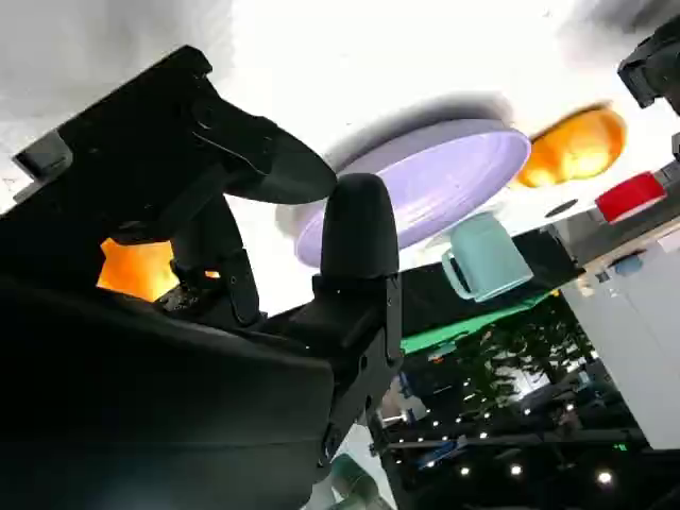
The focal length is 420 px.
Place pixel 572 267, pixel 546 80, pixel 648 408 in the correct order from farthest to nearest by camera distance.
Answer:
pixel 648 408 → pixel 572 267 → pixel 546 80

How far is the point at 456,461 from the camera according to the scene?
410.0 cm

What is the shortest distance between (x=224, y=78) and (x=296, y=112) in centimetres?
4.6

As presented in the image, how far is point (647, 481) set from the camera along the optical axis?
342.1 cm

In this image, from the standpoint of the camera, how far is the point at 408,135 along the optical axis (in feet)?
0.82

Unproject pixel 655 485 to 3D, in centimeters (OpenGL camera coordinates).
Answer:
(258.0, -185.7, -338.6)

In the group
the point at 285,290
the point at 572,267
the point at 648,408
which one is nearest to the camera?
the point at 285,290

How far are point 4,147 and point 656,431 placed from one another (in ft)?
9.88

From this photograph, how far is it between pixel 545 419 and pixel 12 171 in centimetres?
461.1

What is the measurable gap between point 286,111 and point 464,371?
13.120 ft

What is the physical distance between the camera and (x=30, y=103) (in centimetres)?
14.8

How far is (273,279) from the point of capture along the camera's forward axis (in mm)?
433

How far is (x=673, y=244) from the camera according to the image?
197.4 cm

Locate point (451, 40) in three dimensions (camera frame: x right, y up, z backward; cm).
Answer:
(5.5, 10.8, -20.5)

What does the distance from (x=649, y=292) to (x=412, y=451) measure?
9.386ft

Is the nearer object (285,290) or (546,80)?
(546,80)

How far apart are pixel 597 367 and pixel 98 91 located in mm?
4468

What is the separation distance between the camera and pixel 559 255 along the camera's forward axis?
1206mm

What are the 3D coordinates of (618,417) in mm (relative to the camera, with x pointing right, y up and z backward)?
(2490, -1415, -3682)

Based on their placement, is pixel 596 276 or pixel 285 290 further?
pixel 596 276

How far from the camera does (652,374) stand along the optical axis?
7.331 feet

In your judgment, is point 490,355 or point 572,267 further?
point 490,355

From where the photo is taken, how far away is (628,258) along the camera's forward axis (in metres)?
2.17
